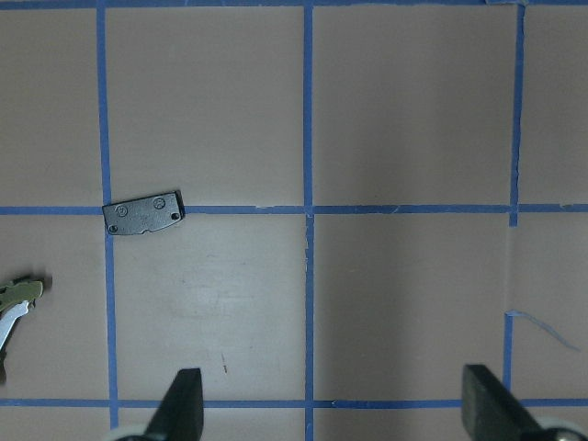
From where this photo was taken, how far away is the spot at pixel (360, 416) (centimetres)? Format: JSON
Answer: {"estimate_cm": 52.4}
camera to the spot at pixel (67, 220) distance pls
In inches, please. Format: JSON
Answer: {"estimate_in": 20.1}
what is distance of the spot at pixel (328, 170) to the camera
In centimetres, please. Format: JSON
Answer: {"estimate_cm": 50.3}
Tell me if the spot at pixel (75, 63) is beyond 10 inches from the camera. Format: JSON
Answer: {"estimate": true}
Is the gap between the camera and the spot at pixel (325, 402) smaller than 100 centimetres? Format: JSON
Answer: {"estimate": true}
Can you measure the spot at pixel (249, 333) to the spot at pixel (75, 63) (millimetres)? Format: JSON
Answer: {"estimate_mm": 378}
